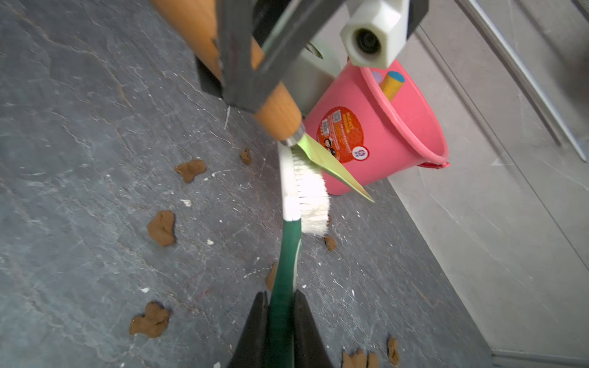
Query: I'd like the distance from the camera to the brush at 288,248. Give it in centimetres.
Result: 9.9
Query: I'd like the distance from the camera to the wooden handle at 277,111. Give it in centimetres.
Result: 10.4
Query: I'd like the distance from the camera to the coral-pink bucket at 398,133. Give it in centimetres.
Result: 25.2
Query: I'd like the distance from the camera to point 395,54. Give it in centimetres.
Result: 13.3
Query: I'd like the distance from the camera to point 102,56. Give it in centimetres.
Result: 25.6
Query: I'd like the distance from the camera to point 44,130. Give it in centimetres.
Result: 19.6
